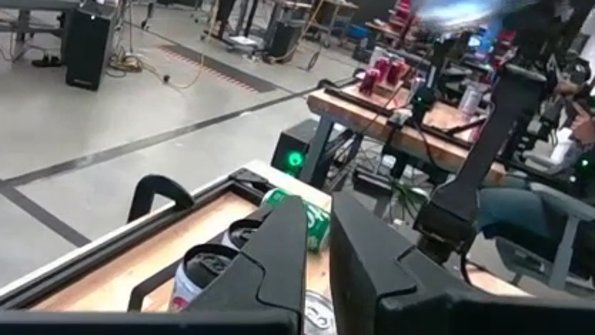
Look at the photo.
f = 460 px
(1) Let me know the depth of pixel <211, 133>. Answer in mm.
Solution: 3511 mm, roughly.
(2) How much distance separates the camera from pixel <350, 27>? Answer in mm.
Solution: Depth: 5614 mm.
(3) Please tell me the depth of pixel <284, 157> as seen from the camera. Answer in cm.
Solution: Its depth is about 246.5 cm.
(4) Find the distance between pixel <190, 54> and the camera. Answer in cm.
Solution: The depth is 534.6 cm.
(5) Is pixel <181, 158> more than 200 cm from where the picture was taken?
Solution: yes
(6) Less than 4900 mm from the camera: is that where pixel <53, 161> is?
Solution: yes
